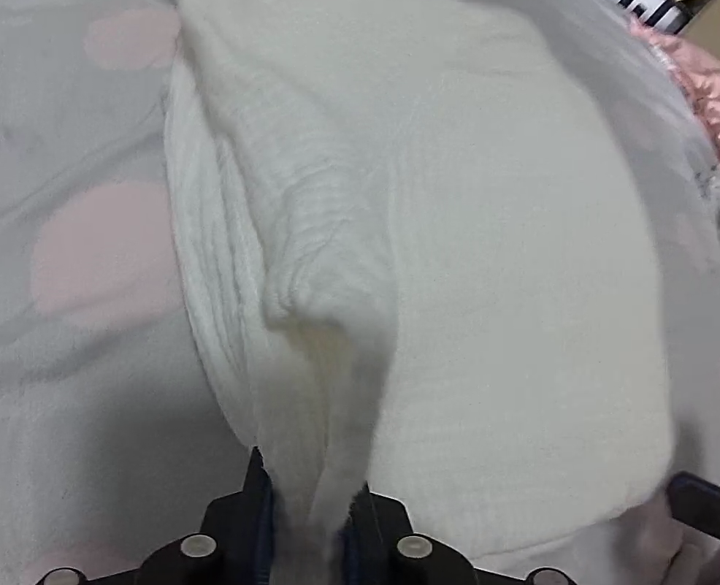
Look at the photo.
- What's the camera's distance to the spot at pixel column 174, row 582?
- 2.3in.
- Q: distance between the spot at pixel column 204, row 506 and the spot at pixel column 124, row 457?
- 1.3in.
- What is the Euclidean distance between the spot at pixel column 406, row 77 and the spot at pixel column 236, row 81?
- 2.9in.
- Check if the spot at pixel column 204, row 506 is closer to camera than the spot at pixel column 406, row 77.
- Yes.
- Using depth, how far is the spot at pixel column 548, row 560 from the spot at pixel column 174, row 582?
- 7.0in.
